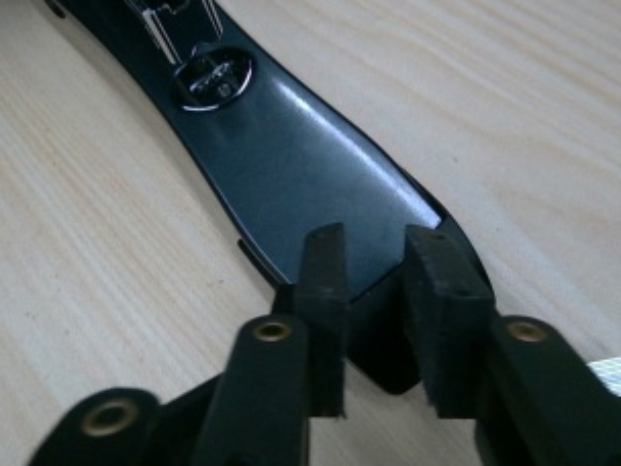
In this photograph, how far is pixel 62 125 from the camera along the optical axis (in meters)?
0.16

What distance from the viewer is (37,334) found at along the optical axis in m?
0.14

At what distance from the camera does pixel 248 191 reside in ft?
0.42

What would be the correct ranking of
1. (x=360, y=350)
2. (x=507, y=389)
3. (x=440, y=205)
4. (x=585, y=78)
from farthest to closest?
(x=585, y=78) > (x=440, y=205) > (x=360, y=350) > (x=507, y=389)

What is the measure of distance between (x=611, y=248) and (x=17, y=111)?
0.675 feet

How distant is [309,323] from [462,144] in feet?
0.31

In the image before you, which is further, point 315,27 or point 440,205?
point 315,27

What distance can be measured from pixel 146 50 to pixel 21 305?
0.09 meters

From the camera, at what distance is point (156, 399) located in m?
0.06

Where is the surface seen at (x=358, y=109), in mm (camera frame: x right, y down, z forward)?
(17, -42, 150)

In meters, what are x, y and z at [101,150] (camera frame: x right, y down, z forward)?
(-0.072, -0.029, 0.158)

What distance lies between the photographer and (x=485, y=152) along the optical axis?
0.14 m

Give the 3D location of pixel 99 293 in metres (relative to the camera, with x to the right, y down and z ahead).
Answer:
(-0.064, 0.018, 0.138)

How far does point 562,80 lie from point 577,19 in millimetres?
28

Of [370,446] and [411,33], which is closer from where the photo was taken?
[370,446]

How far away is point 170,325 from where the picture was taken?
0.430 ft

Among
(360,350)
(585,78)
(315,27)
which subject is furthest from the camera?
(315,27)

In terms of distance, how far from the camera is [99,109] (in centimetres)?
16.5

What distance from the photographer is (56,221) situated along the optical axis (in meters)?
0.15

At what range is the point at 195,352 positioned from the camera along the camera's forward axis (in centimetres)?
12.7

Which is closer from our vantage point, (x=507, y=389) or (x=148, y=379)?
(x=507, y=389)

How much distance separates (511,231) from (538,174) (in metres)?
0.02
